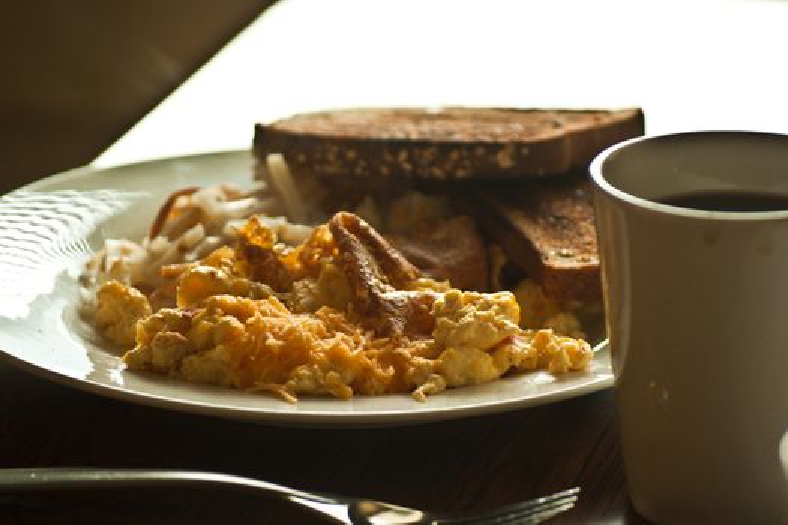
Tell me how long the scrambled eggs is, end to end.
A. 16.5 cm
B. 26.8 cm
C. 43.5 cm
D. 70.6 cm
Answer: A. 16.5 cm
